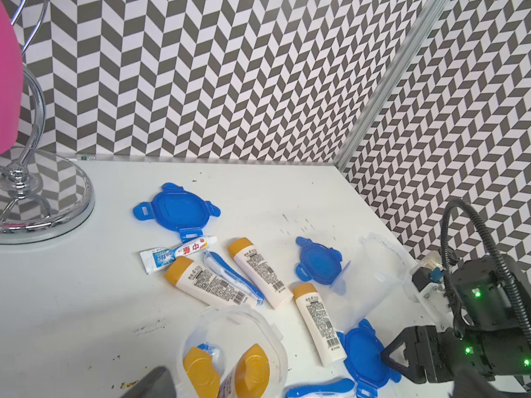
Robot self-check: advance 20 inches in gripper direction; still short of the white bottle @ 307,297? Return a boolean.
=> false
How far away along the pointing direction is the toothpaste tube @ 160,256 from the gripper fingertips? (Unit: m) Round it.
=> 0.25 meters
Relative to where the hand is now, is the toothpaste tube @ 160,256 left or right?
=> left
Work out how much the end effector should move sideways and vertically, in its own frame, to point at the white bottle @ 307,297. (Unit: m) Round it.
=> right: 0.01 meters and down: 0.22 meters
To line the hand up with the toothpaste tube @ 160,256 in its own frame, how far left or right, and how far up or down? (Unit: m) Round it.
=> left: 0.19 meters and down: 0.14 meters
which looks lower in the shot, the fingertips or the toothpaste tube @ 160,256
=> the fingertips
